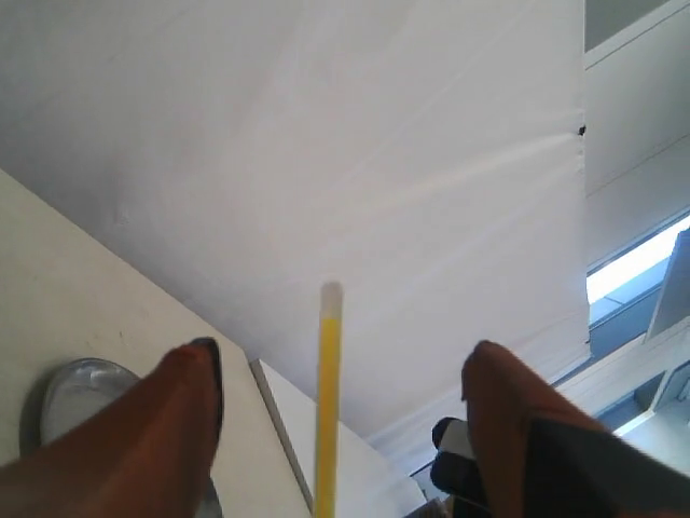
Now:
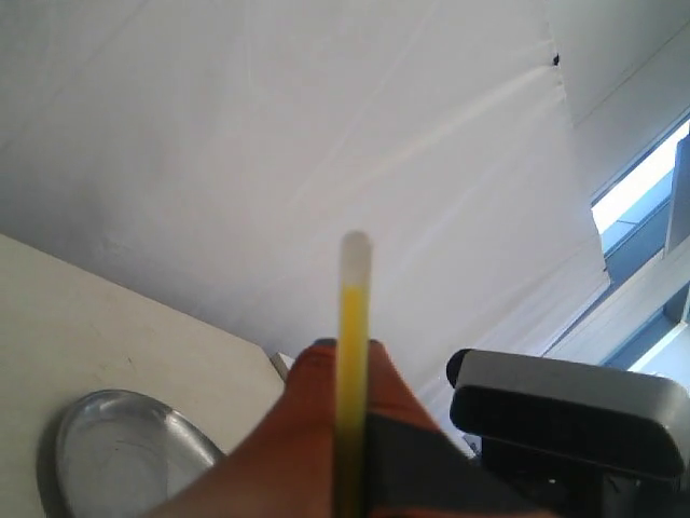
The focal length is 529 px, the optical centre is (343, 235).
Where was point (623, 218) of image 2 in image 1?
[612, 295]
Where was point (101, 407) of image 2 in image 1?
[91, 374]
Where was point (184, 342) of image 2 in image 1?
[174, 329]
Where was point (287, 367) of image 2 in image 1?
[263, 374]
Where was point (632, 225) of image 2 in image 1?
[619, 304]
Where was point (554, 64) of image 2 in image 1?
[580, 133]
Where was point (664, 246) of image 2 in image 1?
[646, 331]
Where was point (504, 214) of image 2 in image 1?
[503, 267]
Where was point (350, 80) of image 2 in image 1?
[386, 108]
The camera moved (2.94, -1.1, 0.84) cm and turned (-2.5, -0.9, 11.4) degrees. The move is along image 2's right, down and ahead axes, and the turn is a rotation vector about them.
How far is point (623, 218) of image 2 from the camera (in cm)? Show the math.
In image 1: (612, 295)
Lens distortion: small
With the camera's turn undone = (612, 295) rotated by (2.5, 0.9, -11.4) degrees = (626, 217)
Disparity in x = 626 - 623 = 3 px, too small to triangulate
Estimated depth ≈ 449.0 cm
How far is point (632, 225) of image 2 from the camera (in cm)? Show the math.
In image 1: (619, 304)
Lens distortion: small
With the camera's turn undone = (619, 304) rotated by (2.5, 0.9, -11.4) degrees = (635, 224)
Disparity in x = 635 - 632 = 3 px, too small to triangulate
Estimated depth ≈ 446.8 cm
